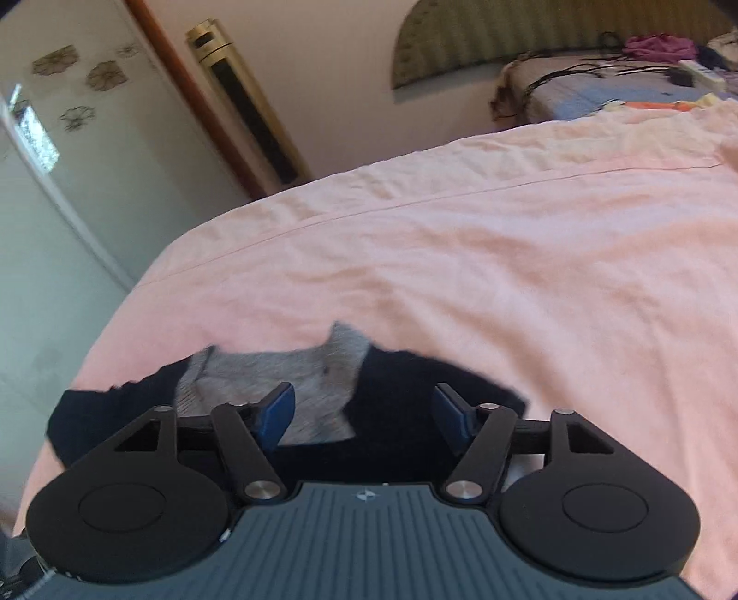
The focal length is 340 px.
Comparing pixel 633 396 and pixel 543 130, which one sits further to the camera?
pixel 543 130

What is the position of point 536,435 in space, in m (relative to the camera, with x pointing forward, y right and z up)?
(0.082, 0.047, -0.035)

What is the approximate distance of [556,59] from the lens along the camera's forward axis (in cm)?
62.7

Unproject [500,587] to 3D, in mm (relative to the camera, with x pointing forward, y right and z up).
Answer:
(34, 19, -39)

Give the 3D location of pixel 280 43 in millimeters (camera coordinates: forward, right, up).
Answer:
(888, -289, 905)

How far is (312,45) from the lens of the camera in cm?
88.5

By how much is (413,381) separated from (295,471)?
86 mm

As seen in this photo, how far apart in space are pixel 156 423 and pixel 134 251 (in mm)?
1012

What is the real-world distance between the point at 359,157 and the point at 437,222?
101.9 cm

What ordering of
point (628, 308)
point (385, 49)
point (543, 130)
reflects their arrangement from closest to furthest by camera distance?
1. point (628, 308)
2. point (543, 130)
3. point (385, 49)

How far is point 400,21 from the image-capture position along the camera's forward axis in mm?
786

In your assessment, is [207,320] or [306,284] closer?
[306,284]

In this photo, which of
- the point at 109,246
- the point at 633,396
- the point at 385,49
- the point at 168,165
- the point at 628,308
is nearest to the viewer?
the point at 633,396

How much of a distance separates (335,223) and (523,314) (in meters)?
0.240

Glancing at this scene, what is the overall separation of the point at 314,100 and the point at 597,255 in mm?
1148

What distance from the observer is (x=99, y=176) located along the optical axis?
28.86 inches

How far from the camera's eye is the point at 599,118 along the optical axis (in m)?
0.310

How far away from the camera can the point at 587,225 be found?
210 mm

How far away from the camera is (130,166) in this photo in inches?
33.24

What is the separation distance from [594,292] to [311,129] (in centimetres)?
119.9

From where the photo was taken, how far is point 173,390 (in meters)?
0.285

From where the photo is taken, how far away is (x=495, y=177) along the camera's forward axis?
307 mm
